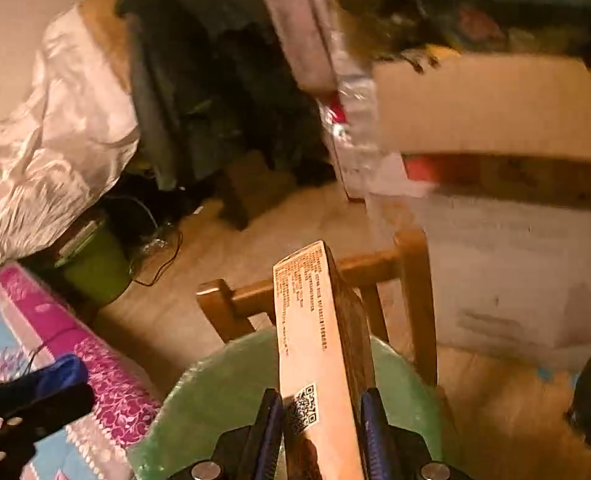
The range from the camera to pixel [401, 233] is 0.365 m.
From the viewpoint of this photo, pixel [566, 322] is 0.562 m away.
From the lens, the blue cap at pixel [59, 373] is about 0.176 m away.
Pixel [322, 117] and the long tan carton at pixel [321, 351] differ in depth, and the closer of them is the long tan carton at pixel [321, 351].
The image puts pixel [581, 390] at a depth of 0.484 m.
